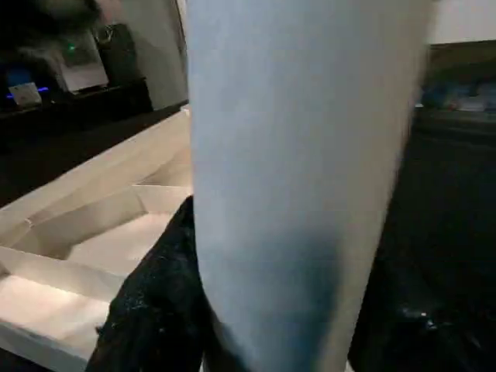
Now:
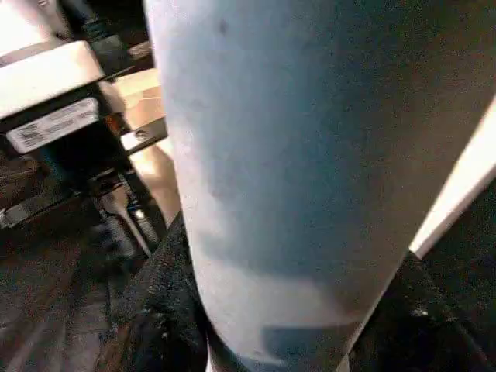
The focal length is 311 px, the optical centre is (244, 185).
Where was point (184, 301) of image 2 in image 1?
on the gripper
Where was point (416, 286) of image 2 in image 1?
on the gripper
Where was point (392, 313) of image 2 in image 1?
on the gripper
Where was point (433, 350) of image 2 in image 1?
on the gripper
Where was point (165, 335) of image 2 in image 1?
on the gripper
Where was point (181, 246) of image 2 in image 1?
on the gripper
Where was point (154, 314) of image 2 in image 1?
on the gripper
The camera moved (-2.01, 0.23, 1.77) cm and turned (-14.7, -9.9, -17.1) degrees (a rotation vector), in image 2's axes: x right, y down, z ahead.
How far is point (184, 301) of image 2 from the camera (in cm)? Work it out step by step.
In image 1: it moves with the camera, so can't triangulate
Depth by eye ≈ 7.1 cm
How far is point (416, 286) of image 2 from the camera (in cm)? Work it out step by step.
In image 1: it moves with the camera, so can't triangulate
Depth by eye ≈ 7.0 cm
